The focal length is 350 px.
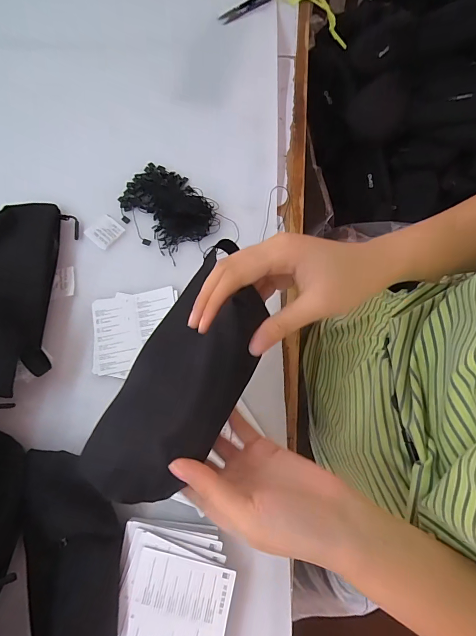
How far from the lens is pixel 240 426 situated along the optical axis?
27.0 cm

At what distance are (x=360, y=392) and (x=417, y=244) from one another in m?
0.147

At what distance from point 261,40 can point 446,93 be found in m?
0.443

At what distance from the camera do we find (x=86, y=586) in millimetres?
300

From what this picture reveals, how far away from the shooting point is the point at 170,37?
50.4 centimetres

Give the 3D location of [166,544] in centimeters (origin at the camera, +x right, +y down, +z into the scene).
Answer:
(-6.7, 21.2, 32.4)

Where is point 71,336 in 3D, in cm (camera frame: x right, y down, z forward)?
(-19.8, 2.2, 41.0)

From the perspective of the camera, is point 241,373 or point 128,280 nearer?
point 241,373

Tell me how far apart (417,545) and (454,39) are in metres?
0.865

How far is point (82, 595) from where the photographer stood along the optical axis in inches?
11.66

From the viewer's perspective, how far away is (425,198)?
70.5 centimetres

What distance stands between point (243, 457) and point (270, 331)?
10.2 cm

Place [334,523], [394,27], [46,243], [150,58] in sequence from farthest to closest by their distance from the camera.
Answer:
[394,27]
[150,58]
[46,243]
[334,523]

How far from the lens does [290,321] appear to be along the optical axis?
0.777 feet

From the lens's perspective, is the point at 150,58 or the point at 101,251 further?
the point at 150,58

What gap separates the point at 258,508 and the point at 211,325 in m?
0.119

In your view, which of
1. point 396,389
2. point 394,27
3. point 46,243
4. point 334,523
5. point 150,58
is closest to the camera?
point 334,523

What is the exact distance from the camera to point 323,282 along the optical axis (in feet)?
0.761

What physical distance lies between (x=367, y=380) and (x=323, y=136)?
543mm

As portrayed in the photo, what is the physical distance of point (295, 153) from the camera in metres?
0.472

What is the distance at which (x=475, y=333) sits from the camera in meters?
0.244

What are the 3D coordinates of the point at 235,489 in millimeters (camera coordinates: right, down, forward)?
(-1, 106, 214)
